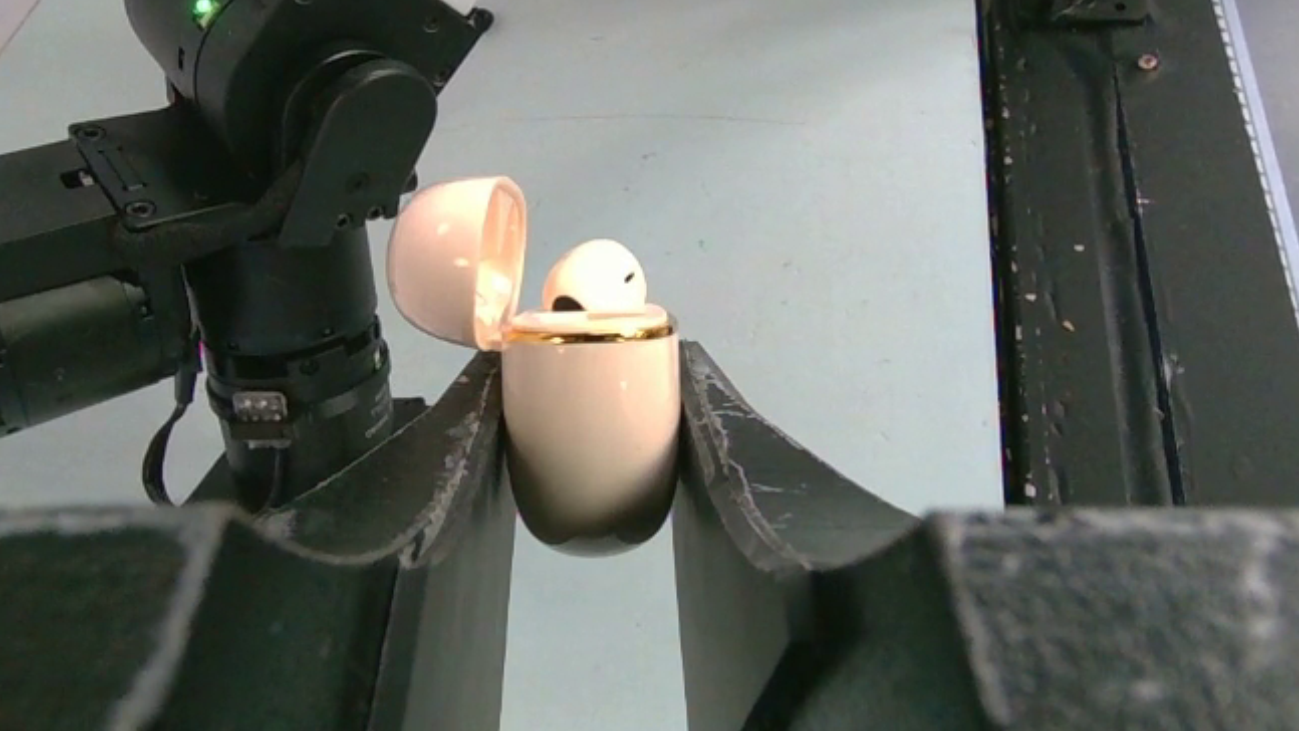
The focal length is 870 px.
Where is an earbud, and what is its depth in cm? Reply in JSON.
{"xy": [595, 282], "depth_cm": 12.8}
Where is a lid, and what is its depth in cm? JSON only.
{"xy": [458, 231], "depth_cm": 10.5}
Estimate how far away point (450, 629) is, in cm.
7.9
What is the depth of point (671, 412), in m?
0.106
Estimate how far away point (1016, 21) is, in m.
0.508
